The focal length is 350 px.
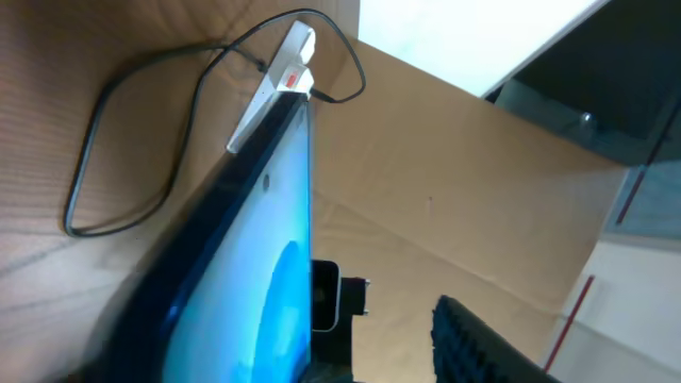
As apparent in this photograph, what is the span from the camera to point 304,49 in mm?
484

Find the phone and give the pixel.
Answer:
[245,298]

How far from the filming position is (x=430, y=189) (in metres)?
0.87

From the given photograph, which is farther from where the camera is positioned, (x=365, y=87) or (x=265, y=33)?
(x=365, y=87)

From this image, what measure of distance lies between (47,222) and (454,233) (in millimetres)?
789

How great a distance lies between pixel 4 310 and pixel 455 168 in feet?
2.71

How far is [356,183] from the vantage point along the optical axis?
889 mm

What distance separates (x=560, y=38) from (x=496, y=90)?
0.856 feet

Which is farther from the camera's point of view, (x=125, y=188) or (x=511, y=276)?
(x=511, y=276)

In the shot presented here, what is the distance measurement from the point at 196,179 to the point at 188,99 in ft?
0.43

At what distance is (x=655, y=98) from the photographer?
964mm

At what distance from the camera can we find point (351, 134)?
0.90m

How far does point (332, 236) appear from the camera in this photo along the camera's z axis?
0.89 meters

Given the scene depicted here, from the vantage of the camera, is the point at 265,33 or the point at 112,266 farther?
the point at 265,33

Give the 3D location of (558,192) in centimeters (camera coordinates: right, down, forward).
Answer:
(52.7, 0.2, 84.1)

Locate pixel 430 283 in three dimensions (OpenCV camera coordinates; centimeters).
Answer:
(21.8, 23.0, 85.9)

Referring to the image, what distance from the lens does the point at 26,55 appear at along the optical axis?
18.0cm

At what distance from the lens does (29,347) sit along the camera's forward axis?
0.30m
